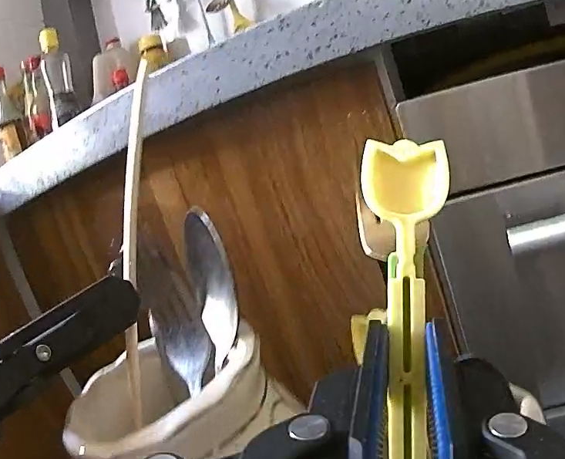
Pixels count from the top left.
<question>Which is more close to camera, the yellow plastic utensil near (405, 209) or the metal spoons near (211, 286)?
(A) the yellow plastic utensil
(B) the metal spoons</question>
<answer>A</answer>
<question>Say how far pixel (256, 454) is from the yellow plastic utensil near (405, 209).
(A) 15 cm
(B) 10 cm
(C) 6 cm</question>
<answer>B</answer>
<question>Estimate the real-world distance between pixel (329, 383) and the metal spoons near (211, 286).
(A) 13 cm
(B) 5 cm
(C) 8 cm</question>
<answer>C</answer>
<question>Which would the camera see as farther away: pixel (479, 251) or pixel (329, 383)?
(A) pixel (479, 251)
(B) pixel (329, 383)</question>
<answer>A</answer>
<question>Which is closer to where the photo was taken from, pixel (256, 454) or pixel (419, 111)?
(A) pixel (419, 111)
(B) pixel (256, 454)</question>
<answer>B</answer>
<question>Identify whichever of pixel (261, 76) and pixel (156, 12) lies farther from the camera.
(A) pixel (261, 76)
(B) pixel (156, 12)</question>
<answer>B</answer>
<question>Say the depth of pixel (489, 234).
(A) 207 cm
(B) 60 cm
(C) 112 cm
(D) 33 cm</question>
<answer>D</answer>
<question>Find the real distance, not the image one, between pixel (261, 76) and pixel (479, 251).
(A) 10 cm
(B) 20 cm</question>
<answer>B</answer>
